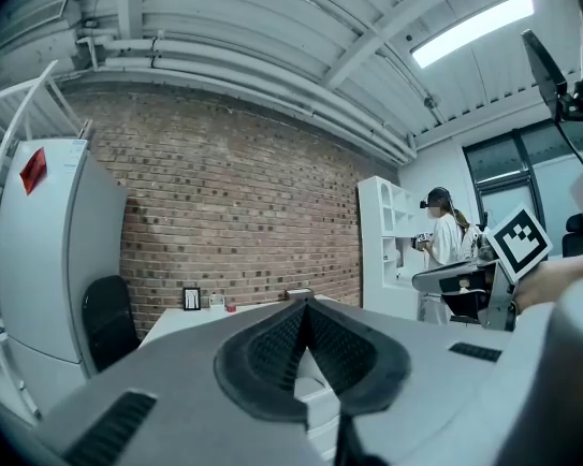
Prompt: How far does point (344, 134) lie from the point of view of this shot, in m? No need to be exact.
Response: 1.71 metres

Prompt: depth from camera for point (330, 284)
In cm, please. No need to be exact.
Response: 149 centimetres

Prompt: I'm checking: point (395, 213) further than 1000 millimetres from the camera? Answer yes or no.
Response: yes

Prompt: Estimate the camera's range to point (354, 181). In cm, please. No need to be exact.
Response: 178 centimetres

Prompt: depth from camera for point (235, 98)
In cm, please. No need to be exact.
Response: 119 centimetres

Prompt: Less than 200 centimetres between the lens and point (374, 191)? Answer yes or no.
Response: yes

